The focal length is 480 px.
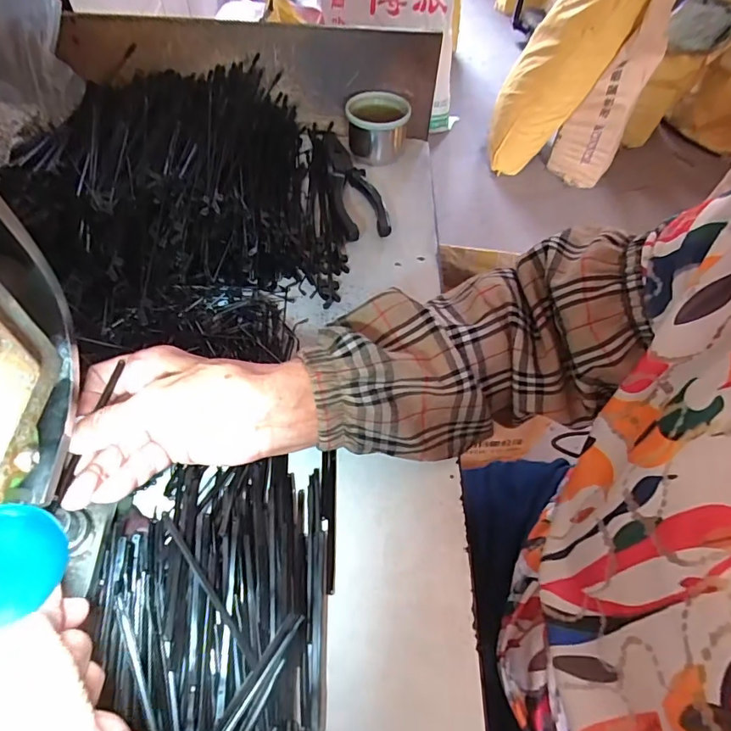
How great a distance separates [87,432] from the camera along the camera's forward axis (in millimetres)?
261

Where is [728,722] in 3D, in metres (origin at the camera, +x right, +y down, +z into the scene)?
(0.145, 0.142, 0.189)

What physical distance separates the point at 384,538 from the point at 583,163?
6.334 feet

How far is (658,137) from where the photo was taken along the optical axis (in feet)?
6.542

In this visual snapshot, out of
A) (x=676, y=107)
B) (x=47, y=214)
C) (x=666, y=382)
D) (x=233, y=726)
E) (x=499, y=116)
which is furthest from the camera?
(x=676, y=107)

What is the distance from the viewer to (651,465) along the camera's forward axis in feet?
0.820

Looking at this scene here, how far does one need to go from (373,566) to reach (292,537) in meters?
0.053

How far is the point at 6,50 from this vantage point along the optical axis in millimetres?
492

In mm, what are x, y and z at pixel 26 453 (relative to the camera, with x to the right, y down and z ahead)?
(-126, 33, 177)

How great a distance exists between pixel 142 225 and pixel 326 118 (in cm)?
28.5

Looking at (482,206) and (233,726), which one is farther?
(482,206)

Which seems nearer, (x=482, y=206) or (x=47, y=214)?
(x=47, y=214)

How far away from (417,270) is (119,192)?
268mm

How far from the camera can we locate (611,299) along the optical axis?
27.6 centimetres

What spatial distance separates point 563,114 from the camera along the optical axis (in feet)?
5.608

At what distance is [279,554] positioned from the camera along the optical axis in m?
0.291

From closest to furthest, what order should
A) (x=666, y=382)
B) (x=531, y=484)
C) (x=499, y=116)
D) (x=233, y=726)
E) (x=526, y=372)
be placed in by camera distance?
1. (x=233, y=726)
2. (x=666, y=382)
3. (x=526, y=372)
4. (x=531, y=484)
5. (x=499, y=116)

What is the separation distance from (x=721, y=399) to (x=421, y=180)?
1.303 ft

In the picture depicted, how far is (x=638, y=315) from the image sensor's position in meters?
0.274

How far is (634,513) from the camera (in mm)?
259

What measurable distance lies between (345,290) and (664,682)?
0.342m

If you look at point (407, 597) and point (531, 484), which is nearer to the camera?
point (407, 597)

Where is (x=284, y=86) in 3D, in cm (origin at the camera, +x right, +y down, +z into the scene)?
(-9.1, -31.4, 53.6)
